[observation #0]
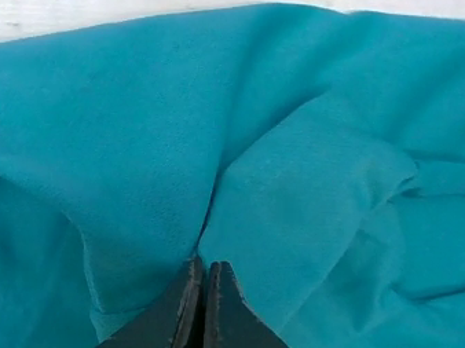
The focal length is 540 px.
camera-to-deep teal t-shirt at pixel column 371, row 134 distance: 24.9 cm
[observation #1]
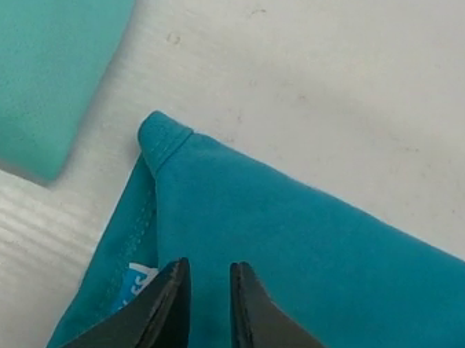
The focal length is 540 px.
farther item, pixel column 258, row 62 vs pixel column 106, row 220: pixel column 258, row 62
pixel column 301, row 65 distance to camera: 22.8 cm
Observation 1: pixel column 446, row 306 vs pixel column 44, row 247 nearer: pixel column 44, row 247
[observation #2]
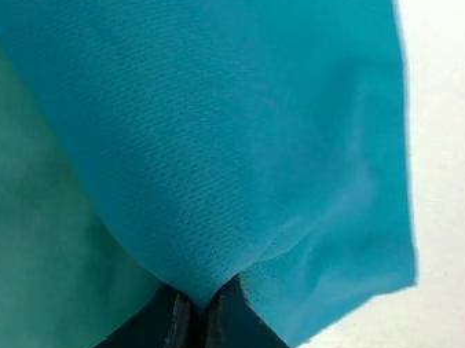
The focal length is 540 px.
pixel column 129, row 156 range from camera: 13.5 cm
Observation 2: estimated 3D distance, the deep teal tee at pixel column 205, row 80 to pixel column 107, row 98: 2.6 cm
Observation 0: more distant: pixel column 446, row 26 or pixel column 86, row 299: pixel column 446, row 26
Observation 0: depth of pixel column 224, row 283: 12.0 cm
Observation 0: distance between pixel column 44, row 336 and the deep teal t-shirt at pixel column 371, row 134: 16.4 cm
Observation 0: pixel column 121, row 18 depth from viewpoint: 23.0 cm
